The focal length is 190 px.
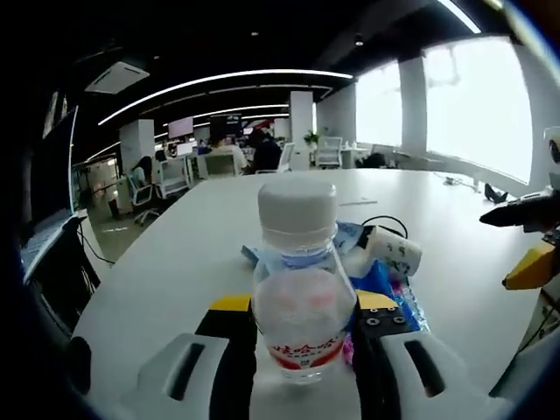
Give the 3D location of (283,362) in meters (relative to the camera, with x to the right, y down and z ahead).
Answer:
(-0.009, 0.091, 0.089)

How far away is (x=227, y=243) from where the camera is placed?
0.363 metres

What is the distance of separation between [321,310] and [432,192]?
848 millimetres

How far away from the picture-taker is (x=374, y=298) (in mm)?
88

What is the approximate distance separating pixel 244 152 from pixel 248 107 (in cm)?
407.8

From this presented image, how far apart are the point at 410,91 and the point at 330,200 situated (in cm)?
344.5

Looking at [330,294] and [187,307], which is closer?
[330,294]

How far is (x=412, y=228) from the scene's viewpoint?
0.390m

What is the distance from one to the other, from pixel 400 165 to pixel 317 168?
1.461 metres

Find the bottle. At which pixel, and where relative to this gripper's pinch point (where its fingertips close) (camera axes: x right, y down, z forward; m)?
[303,301], offset (0.005, -0.011, -0.046)

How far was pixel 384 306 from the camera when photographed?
0.079m

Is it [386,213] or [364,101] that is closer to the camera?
[386,213]

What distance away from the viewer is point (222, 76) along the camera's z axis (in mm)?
3137

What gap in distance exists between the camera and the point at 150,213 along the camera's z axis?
2531mm

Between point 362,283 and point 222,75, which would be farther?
point 222,75

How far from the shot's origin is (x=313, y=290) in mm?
80

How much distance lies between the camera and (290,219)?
0.067m

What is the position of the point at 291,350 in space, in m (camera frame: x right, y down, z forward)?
(-0.003, 0.072, 0.081)
